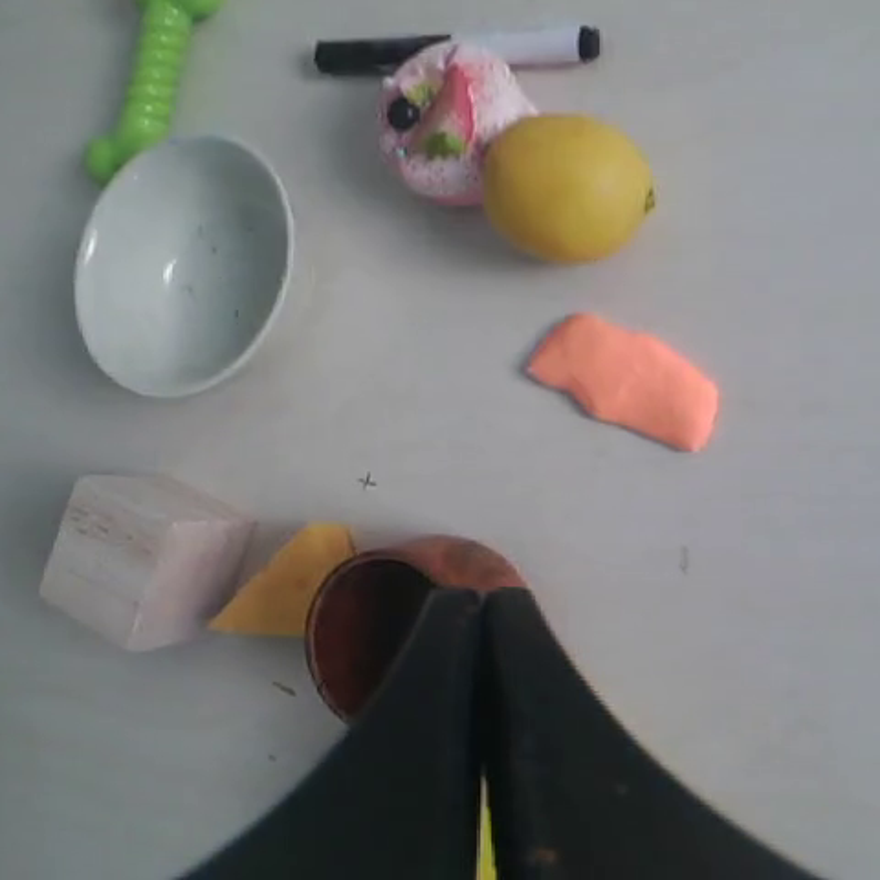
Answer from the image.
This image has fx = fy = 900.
Question: Compared with the jaws, is the yellow lemon near (569, 178) on the left or the right?
Answer: right

Question: how far forward must the claw go to be level with the yellow lemon near (569, 178)
[mm]
Answer: 248

Question: Up or down in my own frame, to aim at the yellow lemon near (569, 178)?
Answer: up

